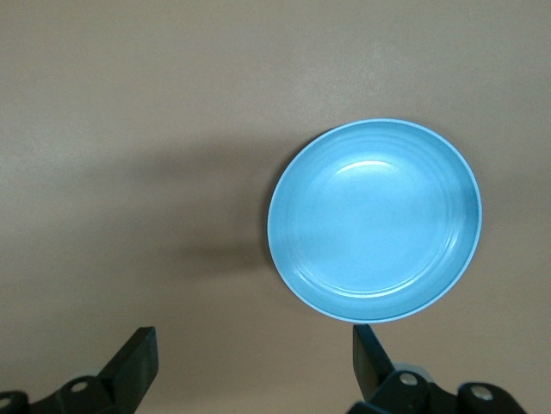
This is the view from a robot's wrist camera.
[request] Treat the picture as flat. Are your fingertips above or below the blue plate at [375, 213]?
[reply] Below.
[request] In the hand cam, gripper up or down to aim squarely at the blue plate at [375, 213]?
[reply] Up.
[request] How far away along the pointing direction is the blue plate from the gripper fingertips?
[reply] Roughly 6.4 inches.
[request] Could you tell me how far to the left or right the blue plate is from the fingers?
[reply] Right 4.2 inches.
